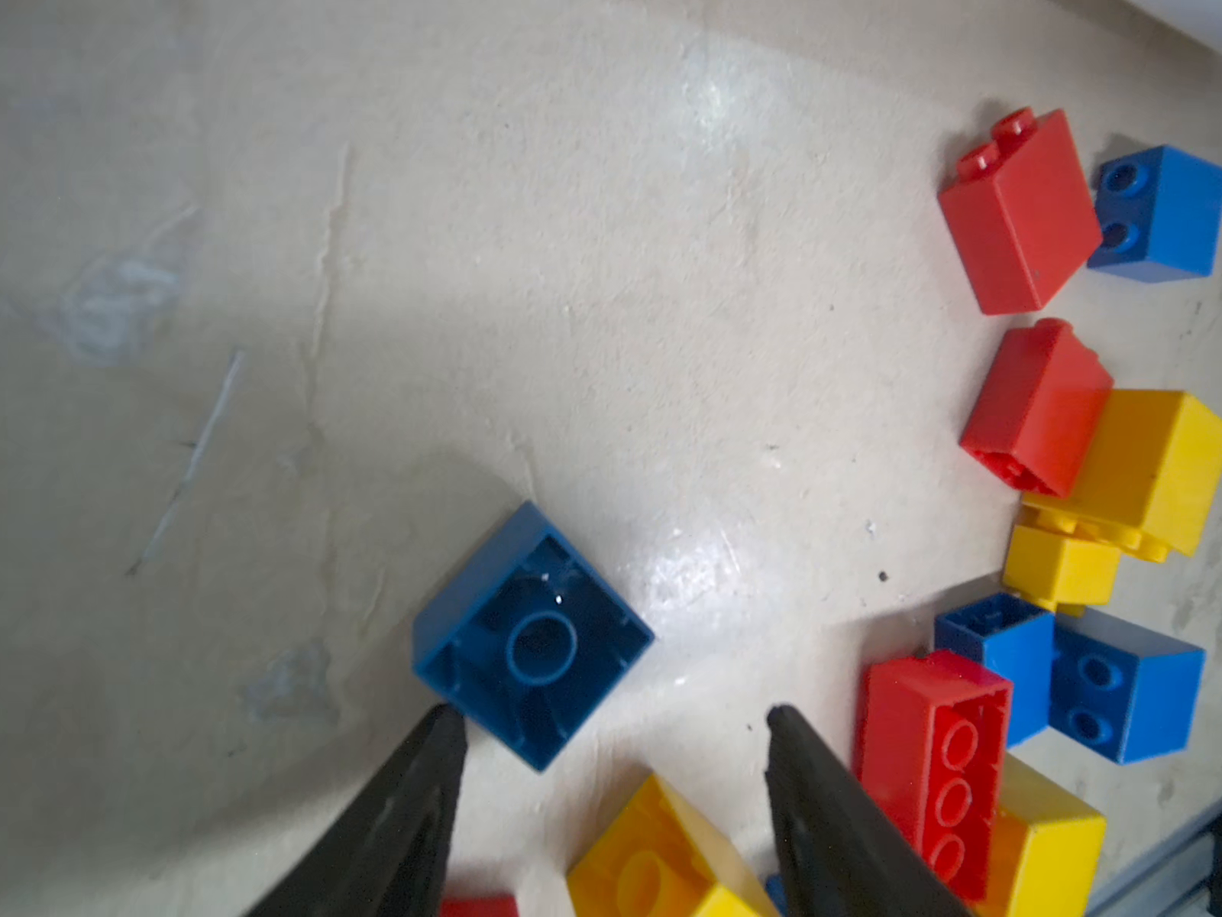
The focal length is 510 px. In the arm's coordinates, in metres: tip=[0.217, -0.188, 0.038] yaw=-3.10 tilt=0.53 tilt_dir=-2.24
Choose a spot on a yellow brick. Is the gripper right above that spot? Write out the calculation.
Yellow brick: at (1139, 504)
Where the gripper would land: (605, 727)
Offset right in the image ~ 0.159 m
Offset up in the image ~ 0.029 m
Image right, in the arm's axes = (cos(yaw), sin(yaw)) = (cos(-3.10), sin(-3.10)) = (-0.999, -0.042)
Image up, in the arm's axes = (-sin(yaw), cos(yaw)) = (0.042, -0.999)
Move = offset right * image right + offset up * image up = 0.159 * (-0.999, -0.042) + 0.029 * (0.042, -0.999) = (-0.158, -0.036) m
New position = tip + move = (0.217, -0.188) + (-0.158, -0.036) = (0.059, -0.224) m
Distance to move = sqrt((-0.158)**2 + (-0.036)**2) = 0.162 m
Lined up (within 0.02 m)? 0.162 >= 0.02, so no
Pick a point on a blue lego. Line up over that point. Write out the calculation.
Blue lego: at (528, 638)
Where the gripper would land: (605, 727)
Offset right in the image ~ -0.012 m
Offset up in the image ~ 0.016 m
Image right, in the arm's axes = (cos(yaw), sin(yaw)) = (cos(-3.10), sin(-3.10)) = (-0.999, -0.042)
Image up, in the arm's axes = (-sin(yaw), cos(yaw)) = (0.042, -0.999)
Move = offset right * image right + offset up * image up = -0.012 * (-0.999, -0.042) + 0.016 * (0.042, -0.999) = (0.013, -0.015) m
New position = tip + move = (0.217, -0.188) + (0.013, -0.015) = (0.230, -0.203) m
Distance to move = sqrt(0.013**2 + (-0.015)**2) = 0.01985 m
Lined up before moving (within 0.02 m)? 0.01985 < 0.02, so yes
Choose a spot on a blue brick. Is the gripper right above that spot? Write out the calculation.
Blue brick: at (1124, 673)
Where the gripper would land: (605, 727)
Offset right in the image ~ 0.162 m
Offset up in the image ~ -0.019 m (as if seen from straight overhead; perspective puts the point's pixel above the landing spot)
Image right, in the arm's axes = (cos(yaw), sin(yaw)) = (cos(-3.10), sin(-3.10)) = (-0.999, -0.042)
Image up, in the arm's axes = (-sin(yaw), cos(yaw)) = (0.042, -0.999)
Move = offset right * image right + offset up * image up = 0.162 * (-0.999, -0.042) + (-0.019) * (0.042, -0.999) = (-0.163, 0.012) m
New position = tip + move = (0.217, -0.188) + (-0.163, 0.012) = (0.054, -0.176) m
Distance to move = sqrt((-0.163)**2 + 0.012**2) = 0.163 m
Lined up (within 0.02 m)? 0.163 >= 0.02, so no
